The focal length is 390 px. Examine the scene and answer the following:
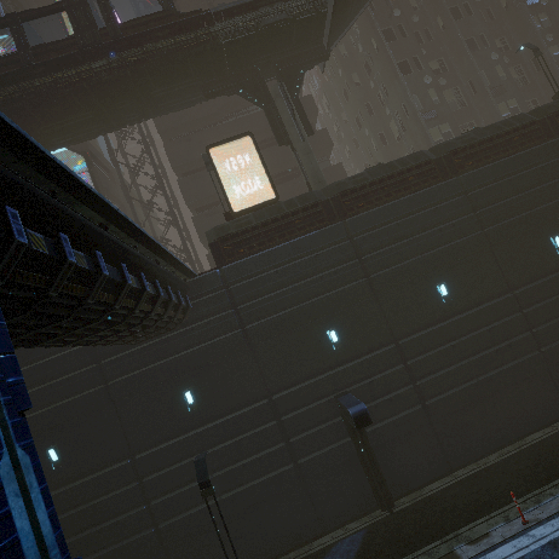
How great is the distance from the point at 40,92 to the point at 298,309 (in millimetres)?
16122

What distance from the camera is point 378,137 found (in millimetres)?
33589

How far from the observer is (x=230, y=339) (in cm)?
1669

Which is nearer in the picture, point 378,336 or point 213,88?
point 378,336

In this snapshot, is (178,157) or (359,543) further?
(178,157)

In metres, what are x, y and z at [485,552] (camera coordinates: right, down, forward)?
(6.10, 8.04, 10.89)

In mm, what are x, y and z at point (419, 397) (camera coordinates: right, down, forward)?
(6112, 5130, 16367)

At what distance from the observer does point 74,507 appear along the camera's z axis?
1588 cm

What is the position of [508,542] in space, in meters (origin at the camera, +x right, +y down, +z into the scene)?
(6.78, 7.76, 10.86)

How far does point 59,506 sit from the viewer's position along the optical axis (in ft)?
51.5

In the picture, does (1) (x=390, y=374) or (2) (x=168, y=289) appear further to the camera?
(1) (x=390, y=374)

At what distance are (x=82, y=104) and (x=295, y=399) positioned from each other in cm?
1850

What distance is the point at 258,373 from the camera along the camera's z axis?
1668 cm

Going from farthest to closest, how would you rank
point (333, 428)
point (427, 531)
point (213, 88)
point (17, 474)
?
point (213, 88), point (333, 428), point (427, 531), point (17, 474)

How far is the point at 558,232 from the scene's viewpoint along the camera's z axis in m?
17.7

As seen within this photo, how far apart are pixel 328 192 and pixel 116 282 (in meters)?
12.0

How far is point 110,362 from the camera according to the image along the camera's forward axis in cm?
1655

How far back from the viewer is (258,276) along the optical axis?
17.2 metres

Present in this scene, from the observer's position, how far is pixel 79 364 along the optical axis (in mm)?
16532

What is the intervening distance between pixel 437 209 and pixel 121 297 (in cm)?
1425

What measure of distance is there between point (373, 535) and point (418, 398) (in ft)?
18.1

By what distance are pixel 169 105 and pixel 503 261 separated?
2031 centimetres

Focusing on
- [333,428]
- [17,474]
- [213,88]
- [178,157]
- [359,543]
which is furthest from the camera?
[178,157]
